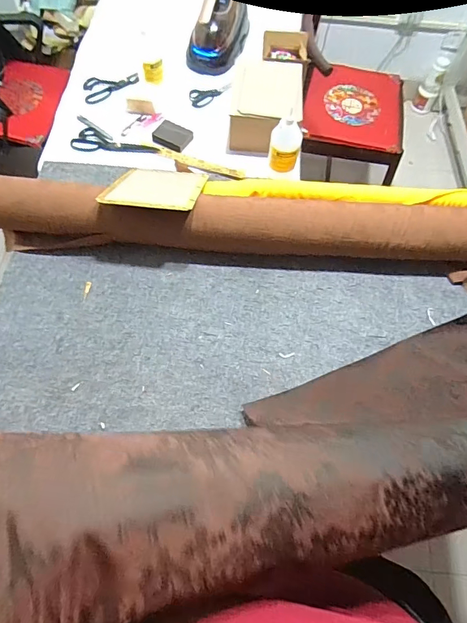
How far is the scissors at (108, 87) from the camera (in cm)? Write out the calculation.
Edges: (83, 89), (139, 80)
Actual span parallel to the image plane ≈ 17.1 cm
Span in the image = √((139 − 83)² + (89 − 80)²) = 57 px
Focal length ≈ 400 px
Distance from the camera = focal length × actual span / span in the image = 400 × 17.1 / 57 = 120.0 cm
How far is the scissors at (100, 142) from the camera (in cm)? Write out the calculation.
Edges: (71, 146), (156, 147)
Actual span parallel to the image plane ≈ 23.9 cm
Span in the image = √((156 − 71)² + (147 − 146)²) = 85 px
Distance from the camera = focal length × actual span / span in the image = 400 × 23.9 / 85 = 112.5 cm
